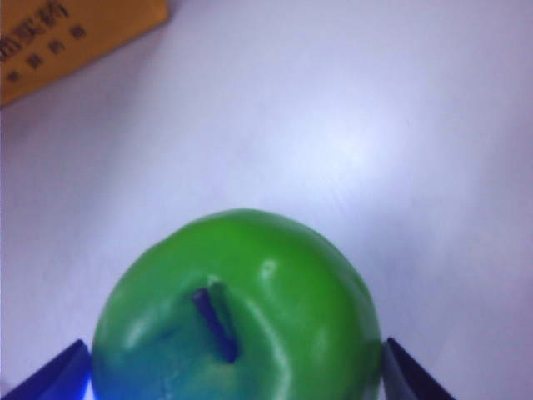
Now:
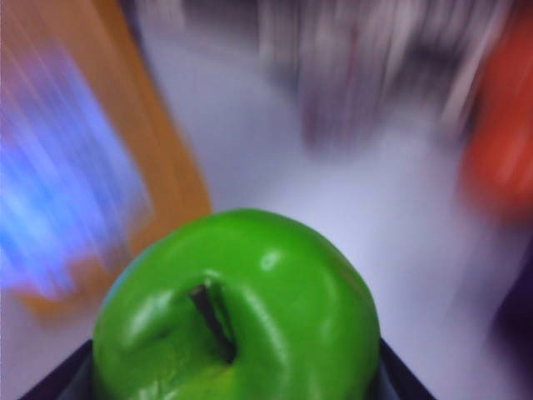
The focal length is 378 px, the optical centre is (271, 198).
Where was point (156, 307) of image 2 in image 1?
moved
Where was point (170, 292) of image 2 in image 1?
moved
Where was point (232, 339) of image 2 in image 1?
moved
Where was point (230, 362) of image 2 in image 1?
moved
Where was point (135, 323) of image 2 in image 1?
moved
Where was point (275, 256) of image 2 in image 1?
moved
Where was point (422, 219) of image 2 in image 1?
out of view
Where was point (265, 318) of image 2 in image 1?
moved
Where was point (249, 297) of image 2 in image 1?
moved
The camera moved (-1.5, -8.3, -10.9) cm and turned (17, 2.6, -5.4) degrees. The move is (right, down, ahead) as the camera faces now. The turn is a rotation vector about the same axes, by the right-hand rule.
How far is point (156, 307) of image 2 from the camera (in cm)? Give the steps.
Match in image 1: it moved, so can't triangulate
Depth by eye ≈ 8.6 cm
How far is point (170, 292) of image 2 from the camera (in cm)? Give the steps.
Match in image 1: it moved, so can't triangulate
Depth by eye ≈ 8.8 cm
